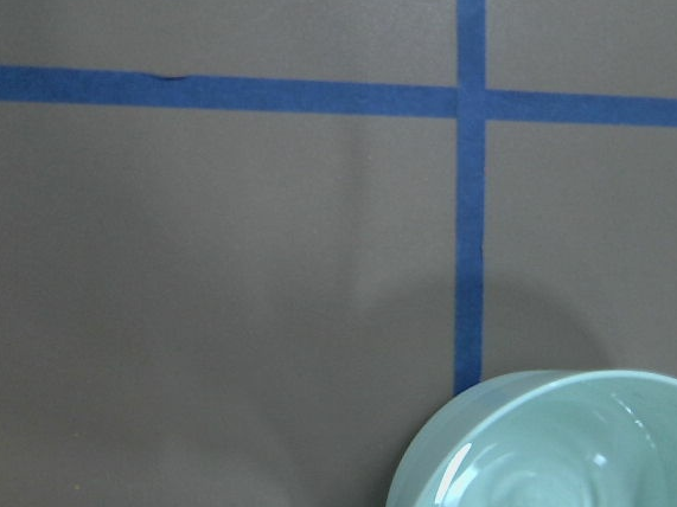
Q1. If you measured straight from the point at column 570, row 414 to the point at column 247, row 15 with a ruler, what would you get?
A1. 16.5 cm

Q2. More than 7 cm between the camera and the point at column 272, row 27? (Y/N)
A2. Y

Q3. How far into the scene is the point at column 585, row 506, counting from the camera?
A3. 18.7 cm

Q4. So how far is the point at column 123, row 129 from the point at column 585, row 506?
A4. 19.5 cm

Q5. Depth reading at the point at column 660, row 243?
A5. 19.2 cm

Q6. What's the camera's distance to the point at column 320, row 334?
A6. 17.6 cm

Q7. is the camera less than 40 cm away from the point at column 247, row 15
(Y/N)
A7. Y

Q8. So how far is the point at column 320, row 334 from the point at column 660, row 243?
A8. 12.5 cm

